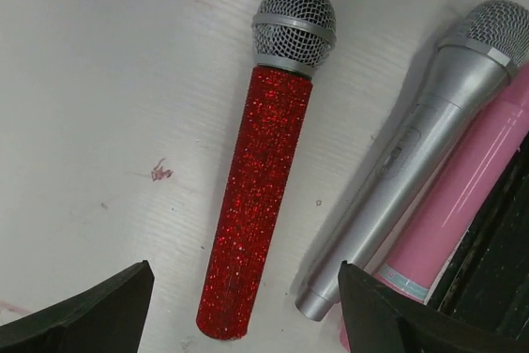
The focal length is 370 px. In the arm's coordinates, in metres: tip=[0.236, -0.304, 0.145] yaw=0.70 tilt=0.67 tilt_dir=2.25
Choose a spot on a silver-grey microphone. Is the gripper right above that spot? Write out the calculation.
Silver-grey microphone: pixel (477, 60)
Where the gripper would land: (247, 227)
Offset right in the image ≈ 0.135 m
Offset up in the image ≈ 0.100 m
Image right, in the arm's axes = (cos(yaw), sin(yaw)) = (cos(0.70), sin(0.70)) = (0.765, 0.644)
Image up, in the arm's axes = (-sin(yaw), cos(yaw)) = (-0.644, 0.765)
Move = offset right × image right + offset up × image up = 0.135 × (0.765, 0.644) + 0.100 × (-0.644, 0.765) = (0.039, 0.163) m
Goal = tip + move = (0.236, -0.304) + (0.039, 0.163) = (0.275, -0.141) m
Distance to move = √(0.039² + 0.163²) = 0.168 m
Lined up (within 0.02 m)? 0.168 ≥ 0.02, so no
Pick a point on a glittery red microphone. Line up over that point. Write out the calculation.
Glittery red microphone: pixel (294, 27)
Where the gripper would land: (247, 227)
Offset right in the image ≈ 0.026 m
Offset up in the image ≈ 0.114 m
Image right, in the arm's axes = (cos(yaw), sin(yaw)) = (cos(0.70), sin(0.70)) = (0.765, 0.644)
Image up, in the arm's axes = (-sin(yaw), cos(yaw)) = (-0.644, 0.765)
Move = offset right × image right + offset up × image up = 0.026 × (0.765, 0.644) + 0.114 × (-0.644, 0.765) = (-0.054, 0.104) m
Goal = tip + move = (0.236, -0.304) + (-0.054, 0.104) = (0.182, -0.200) m
Distance to move = √((-0.054)² + 0.104²) = 0.117 m
Lined up before moving (within 0.02 m)? 0.117 ≥ 0.02, so no
